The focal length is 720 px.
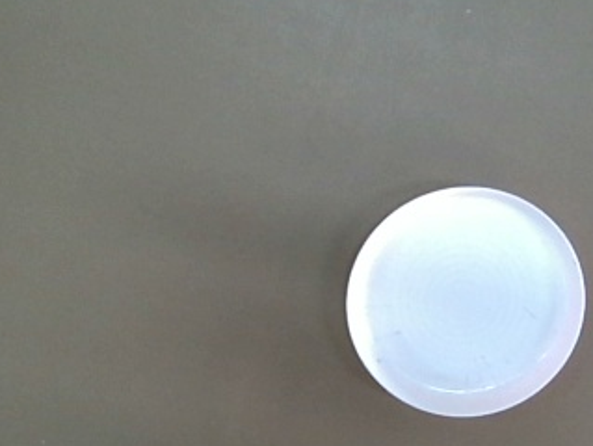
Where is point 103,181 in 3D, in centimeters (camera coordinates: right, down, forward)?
(-15.1, -3.2, 58.6)

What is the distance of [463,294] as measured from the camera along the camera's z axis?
563mm

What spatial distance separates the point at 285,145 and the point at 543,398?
295 mm

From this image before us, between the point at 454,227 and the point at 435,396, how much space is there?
0.461 ft

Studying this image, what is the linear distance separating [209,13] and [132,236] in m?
0.182

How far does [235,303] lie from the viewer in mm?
589

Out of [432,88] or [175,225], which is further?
[175,225]

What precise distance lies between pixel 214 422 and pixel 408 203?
0.815ft

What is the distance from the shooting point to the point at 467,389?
574mm

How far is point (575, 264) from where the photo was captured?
542 mm

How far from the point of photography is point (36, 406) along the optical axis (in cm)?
62.2

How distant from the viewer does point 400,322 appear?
1.874 feet

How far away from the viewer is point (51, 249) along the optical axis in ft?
1.965

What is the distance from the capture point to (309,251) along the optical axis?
576mm

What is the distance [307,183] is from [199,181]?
85mm

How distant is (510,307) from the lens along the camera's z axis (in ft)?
1.841

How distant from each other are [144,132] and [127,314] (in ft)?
0.488

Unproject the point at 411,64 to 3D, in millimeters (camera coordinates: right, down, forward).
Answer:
(87, -119, 546)

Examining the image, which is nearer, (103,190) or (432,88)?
(432,88)

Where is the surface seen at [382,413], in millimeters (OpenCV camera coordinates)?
(72, 160, 590)

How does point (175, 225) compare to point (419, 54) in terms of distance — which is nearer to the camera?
point (419, 54)
